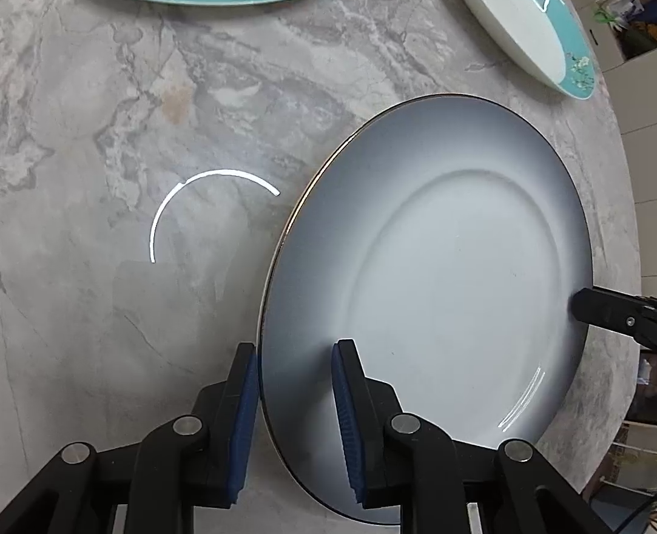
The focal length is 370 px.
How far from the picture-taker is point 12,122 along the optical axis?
12.1cm

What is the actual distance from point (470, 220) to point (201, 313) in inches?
4.67

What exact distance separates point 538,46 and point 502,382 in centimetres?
33.8

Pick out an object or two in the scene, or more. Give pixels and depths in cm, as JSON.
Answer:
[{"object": "grey marble table", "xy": [34, 172], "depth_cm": 12.7}, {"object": "round grey-white glazed plate", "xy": [435, 294], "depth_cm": 13.6}]

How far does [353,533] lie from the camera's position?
0.588 ft

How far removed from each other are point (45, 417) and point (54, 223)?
0.09 m

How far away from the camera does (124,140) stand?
0.480 feet

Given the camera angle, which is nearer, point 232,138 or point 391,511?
point 391,511

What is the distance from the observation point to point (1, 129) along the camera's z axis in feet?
0.39

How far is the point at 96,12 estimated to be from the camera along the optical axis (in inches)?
5.46

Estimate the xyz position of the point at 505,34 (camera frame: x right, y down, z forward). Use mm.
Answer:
(142, -178, 230)

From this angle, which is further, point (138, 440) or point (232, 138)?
point (232, 138)

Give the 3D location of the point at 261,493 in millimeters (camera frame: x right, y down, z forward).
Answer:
(-31, 112, 161)

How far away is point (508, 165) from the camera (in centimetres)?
14.6

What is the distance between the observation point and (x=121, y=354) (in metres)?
0.14

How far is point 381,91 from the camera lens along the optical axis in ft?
0.68

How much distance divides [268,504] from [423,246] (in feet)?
0.47
